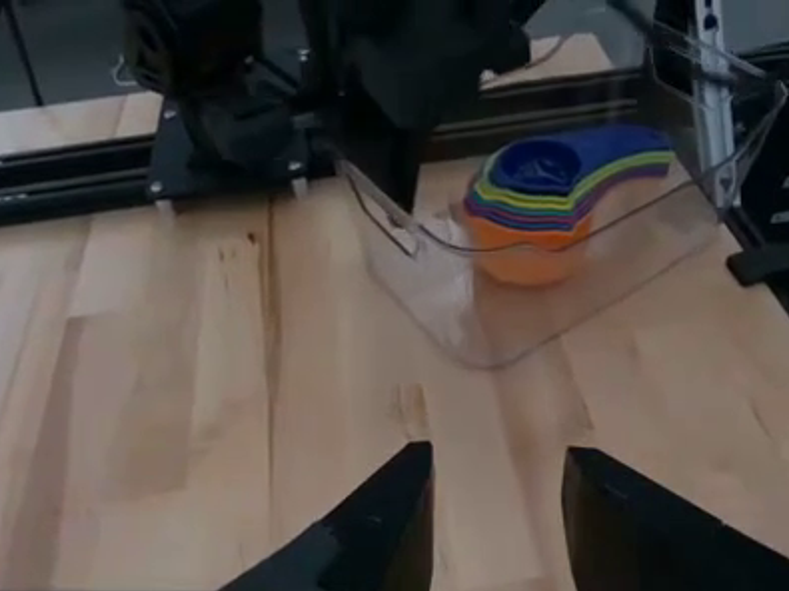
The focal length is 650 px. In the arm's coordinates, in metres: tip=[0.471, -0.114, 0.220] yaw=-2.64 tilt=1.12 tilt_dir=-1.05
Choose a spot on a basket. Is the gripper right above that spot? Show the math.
Basket: at (476, 308)
Spot straight below the gripper: below the image
Error right in the image ~ -0.002 m
Error up in the image ~ 0.268 m
Image right, in the arm's axes = (cos(yaw), sin(yaw)) = (cos(-2.64), sin(-2.64)) = (-0.877, -0.481)
Image up, in the arm's axes = (-sin(yaw), cos(yaw)) = (0.481, -0.877)
Move = error right * image right + error up * image up = -0.002 * (-0.877, -0.481) + 0.268 * (0.481, -0.877) = (0.131, -0.234) m
Goal = tip + move = (0.471, -0.114) + (0.131, -0.234) = (0.602, -0.348) m
Length of the move = sqrt(0.131**2 + (-0.234)**2) = 0.268 m
Lined up (within 0.02 m)? 0.268 >= 0.02, so no
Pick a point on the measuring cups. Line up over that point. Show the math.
Measuring cups: at (566, 190)
Spot straight below the gripper: below the image
Error right in the image ~ 0.056 m
Error up in the image ~ 0.294 m
Image right, in the arm's axes = (cos(yaw), sin(yaw)) = (cos(-2.64), sin(-2.64)) = (-0.877, -0.481)
Image up, in the arm's axes = (-sin(yaw), cos(yaw)) = (0.481, -0.877)
Move = error right * image right + error up * image up = 0.056 * (-0.877, -0.481) + 0.294 * (0.481, -0.877) = (0.092, -0.285) m
Goal = tip + move = (0.471, -0.114) + (0.092, -0.285) = (0.563, -0.399) m
Length of the move = sqrt(0.092**2 + (-0.285)**2) = 0.299 m
Lined up already (within 0.02 m)? 0.299 >= 0.02, so no
